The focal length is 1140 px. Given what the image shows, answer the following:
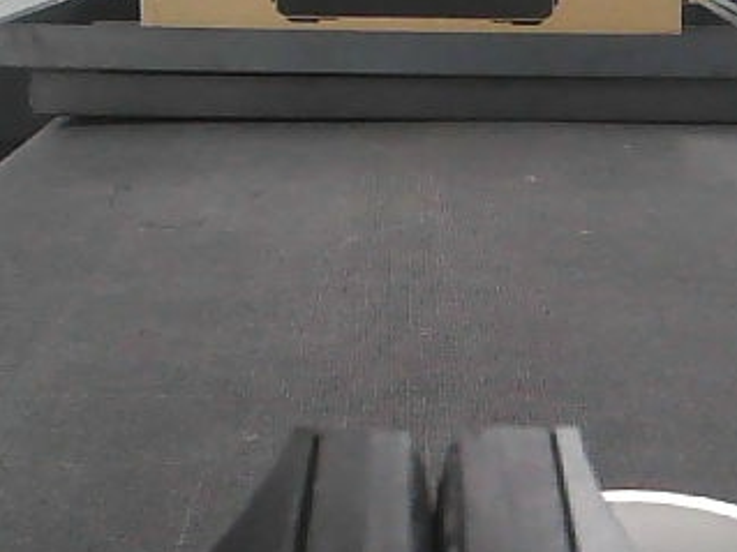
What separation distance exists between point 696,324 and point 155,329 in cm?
26.7

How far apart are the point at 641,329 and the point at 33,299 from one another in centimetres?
31.3

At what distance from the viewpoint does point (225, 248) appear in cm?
67.6

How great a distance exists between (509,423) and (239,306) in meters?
0.173

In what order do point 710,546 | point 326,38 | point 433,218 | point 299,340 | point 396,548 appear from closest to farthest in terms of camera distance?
point 396,548 < point 710,546 < point 299,340 < point 433,218 < point 326,38

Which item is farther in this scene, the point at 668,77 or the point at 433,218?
the point at 668,77

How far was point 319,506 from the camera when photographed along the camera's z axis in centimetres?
9.6

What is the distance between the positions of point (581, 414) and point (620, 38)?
0.509 metres

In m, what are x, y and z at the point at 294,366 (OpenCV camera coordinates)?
(-0.034, 0.041, 0.530)

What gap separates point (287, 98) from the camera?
3.098 feet

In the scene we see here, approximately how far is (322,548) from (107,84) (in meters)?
0.892

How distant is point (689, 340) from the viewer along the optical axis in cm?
54.9

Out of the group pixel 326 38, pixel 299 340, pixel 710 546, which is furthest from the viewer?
pixel 326 38

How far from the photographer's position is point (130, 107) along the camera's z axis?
0.949 m

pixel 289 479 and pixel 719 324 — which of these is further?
pixel 719 324

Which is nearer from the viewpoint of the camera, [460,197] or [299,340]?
[299,340]

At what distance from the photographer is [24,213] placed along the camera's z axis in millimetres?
745

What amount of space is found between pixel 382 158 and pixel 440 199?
10.6cm

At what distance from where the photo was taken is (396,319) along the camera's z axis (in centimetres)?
57.5

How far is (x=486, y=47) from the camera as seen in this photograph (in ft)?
3.001

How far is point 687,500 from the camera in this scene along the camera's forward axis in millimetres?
386

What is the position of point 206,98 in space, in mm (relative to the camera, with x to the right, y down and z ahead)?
(-134, -148, 946)

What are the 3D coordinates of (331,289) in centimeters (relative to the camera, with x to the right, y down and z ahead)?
(-2.0, 0.7, 61.2)
